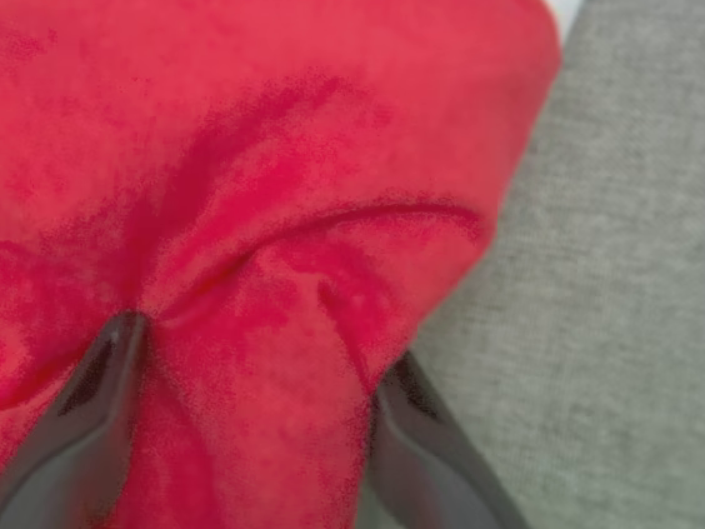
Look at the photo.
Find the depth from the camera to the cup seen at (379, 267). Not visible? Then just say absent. absent
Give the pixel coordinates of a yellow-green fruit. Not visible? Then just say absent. absent
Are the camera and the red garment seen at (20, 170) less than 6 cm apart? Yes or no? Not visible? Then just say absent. no
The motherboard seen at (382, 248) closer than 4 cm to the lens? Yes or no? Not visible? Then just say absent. absent
